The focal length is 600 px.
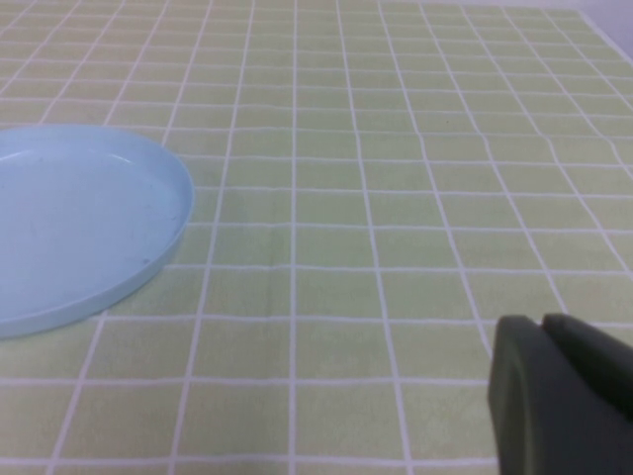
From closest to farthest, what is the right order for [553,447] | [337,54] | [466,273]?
1. [553,447]
2. [466,273]
3. [337,54]

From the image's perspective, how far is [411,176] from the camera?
0.444m

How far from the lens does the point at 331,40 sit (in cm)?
64.4

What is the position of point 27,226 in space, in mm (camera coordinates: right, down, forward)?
(-175, -15, 369)

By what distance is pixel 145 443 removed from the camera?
0.264m

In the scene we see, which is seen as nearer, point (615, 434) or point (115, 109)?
point (615, 434)

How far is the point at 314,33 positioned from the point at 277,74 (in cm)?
11.8

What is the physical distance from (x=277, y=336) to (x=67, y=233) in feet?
0.495

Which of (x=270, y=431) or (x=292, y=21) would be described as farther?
(x=292, y=21)

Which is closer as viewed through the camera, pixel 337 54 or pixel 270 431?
pixel 270 431

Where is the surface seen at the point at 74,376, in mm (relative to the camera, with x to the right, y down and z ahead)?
(-115, 60, 289)

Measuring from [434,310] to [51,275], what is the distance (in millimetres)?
215

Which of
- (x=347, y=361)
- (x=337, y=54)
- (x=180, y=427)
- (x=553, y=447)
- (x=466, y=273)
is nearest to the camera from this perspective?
(x=553, y=447)

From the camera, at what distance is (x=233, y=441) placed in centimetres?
26.7

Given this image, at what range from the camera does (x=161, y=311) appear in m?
0.325

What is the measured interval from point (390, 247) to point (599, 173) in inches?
7.79

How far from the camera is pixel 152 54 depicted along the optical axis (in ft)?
1.908

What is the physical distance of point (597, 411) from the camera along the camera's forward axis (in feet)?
0.264

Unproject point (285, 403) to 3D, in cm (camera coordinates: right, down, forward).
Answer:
(-1.4, 7.2, 28.4)

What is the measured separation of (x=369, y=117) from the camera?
0.513 metres

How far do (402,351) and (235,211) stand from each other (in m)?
0.152

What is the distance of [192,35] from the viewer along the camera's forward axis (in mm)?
628

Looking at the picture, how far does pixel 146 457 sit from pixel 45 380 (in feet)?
0.222
